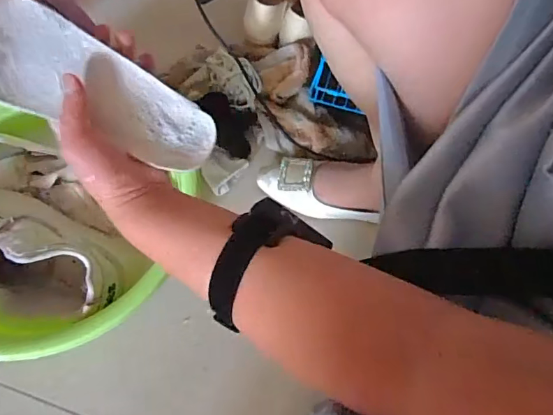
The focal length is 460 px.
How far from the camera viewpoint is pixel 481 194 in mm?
340

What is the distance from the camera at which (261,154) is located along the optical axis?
68.9 cm

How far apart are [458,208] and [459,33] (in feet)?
0.42

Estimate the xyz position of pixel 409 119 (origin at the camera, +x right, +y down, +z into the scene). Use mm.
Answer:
(113, -75, 405)

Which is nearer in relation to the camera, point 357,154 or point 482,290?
point 482,290

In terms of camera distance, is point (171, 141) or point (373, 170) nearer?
point (171, 141)

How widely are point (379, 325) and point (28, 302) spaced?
39.9cm

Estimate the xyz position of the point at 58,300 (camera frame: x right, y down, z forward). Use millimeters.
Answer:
(-247, 105, 505)

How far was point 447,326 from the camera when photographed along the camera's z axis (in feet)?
0.82

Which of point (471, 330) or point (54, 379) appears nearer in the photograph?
point (471, 330)

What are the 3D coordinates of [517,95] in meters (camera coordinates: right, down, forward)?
(0.175, -0.082, 0.353)

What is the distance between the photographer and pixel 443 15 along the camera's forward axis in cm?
34.0

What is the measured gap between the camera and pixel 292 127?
2.290ft

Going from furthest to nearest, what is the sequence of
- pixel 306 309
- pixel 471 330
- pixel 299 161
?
pixel 299 161
pixel 306 309
pixel 471 330

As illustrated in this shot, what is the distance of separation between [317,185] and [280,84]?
0.604 ft

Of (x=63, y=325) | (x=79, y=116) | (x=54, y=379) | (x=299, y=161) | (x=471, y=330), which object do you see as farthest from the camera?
(x=299, y=161)

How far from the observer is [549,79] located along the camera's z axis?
354 mm

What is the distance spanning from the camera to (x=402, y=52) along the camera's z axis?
0.35 metres

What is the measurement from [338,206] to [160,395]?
331 millimetres

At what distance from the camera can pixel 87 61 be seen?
1.100 feet

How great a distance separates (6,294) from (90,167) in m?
0.27

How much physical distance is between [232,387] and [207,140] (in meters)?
0.34

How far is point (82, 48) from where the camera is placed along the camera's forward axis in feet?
1.09
